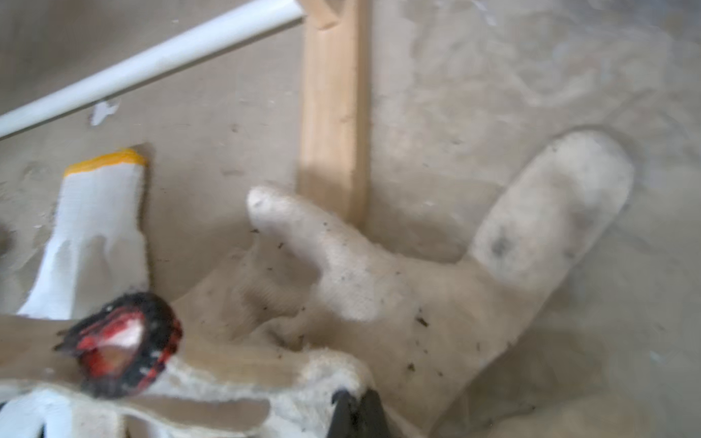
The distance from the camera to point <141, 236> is 8 inches.
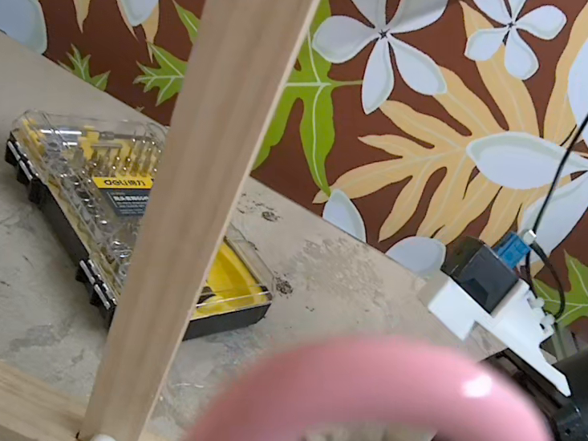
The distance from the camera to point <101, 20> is 26 inches.
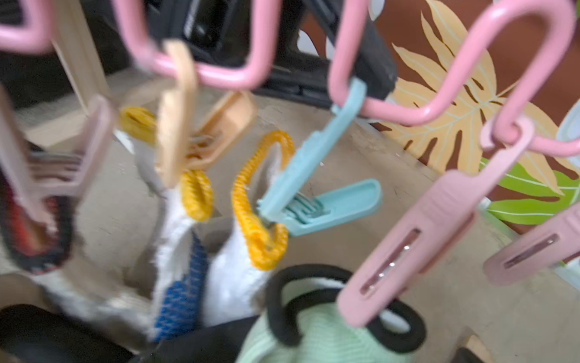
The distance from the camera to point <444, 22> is 13 inches.
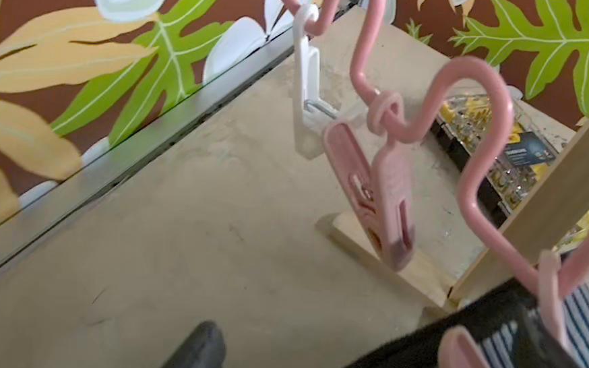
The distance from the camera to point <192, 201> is 14 inches.
